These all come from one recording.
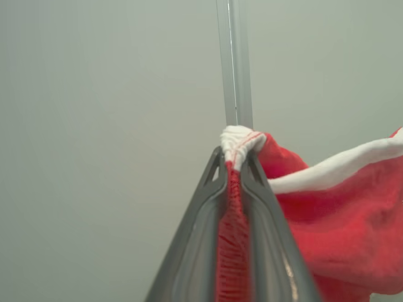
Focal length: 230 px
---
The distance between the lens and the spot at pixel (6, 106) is 39.4 cm.
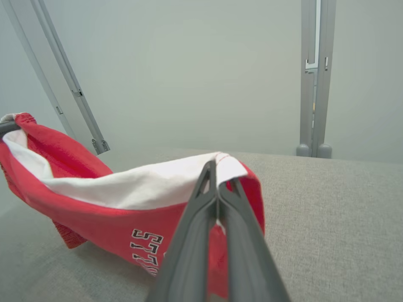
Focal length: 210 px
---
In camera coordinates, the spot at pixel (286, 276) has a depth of 20.8 cm.
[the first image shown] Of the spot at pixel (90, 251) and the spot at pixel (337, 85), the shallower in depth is the spot at pixel (90, 251).
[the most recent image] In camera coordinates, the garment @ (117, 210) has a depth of 14.5 cm.
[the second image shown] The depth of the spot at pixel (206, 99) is 76.2 cm.
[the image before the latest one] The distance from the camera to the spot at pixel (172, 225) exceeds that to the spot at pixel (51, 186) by 7.5 cm.
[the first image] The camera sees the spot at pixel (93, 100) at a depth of 43.4 cm.
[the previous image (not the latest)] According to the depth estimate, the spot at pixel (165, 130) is 47.8 cm from the camera.
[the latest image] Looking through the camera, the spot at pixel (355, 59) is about 51.8 cm away.
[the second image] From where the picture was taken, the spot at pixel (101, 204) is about 15.1 cm away.
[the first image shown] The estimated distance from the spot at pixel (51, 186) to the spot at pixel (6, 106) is 15.4 cm.
